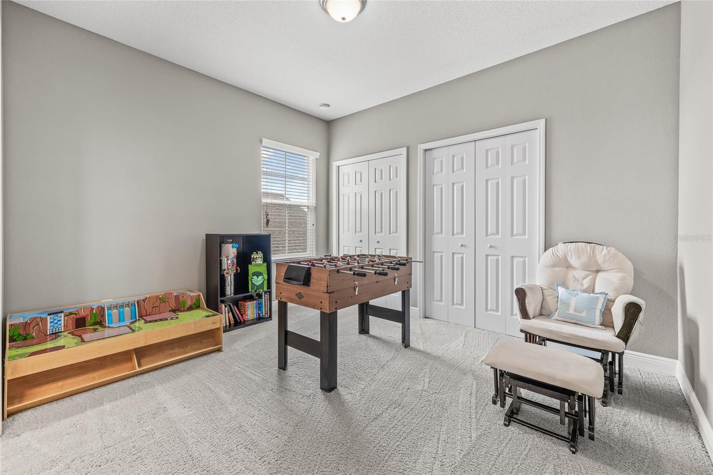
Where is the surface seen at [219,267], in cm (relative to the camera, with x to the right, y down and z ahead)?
(-152, 33, 356)

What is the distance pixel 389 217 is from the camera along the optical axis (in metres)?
4.43

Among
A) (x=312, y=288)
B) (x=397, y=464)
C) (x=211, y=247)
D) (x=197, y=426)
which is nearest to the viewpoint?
(x=397, y=464)

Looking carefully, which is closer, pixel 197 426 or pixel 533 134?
pixel 197 426

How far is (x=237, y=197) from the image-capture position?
4031 millimetres

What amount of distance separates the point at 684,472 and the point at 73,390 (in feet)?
11.7

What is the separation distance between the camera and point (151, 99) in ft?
10.7

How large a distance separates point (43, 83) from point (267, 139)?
216 centimetres

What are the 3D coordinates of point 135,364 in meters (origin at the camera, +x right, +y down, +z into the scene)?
(-1.72, 0.99, 2.51)

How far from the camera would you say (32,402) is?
2.05 m

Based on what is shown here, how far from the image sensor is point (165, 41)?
3.01 metres

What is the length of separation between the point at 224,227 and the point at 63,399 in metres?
2.16

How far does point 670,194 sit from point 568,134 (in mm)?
918

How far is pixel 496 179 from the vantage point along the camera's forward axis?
345cm

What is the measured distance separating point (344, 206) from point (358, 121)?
128cm

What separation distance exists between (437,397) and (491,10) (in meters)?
2.97

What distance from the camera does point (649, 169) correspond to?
8.55 ft

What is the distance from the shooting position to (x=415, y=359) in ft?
9.17

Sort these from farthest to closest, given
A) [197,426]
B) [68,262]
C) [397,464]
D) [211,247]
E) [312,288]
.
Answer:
[211,247]
[68,262]
[312,288]
[197,426]
[397,464]

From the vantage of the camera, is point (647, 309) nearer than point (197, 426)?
No

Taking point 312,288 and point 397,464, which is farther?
point 312,288

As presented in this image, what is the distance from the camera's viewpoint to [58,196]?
2723 millimetres

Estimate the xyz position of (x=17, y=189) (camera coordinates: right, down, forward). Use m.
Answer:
(-2.67, -0.38, 2.54)
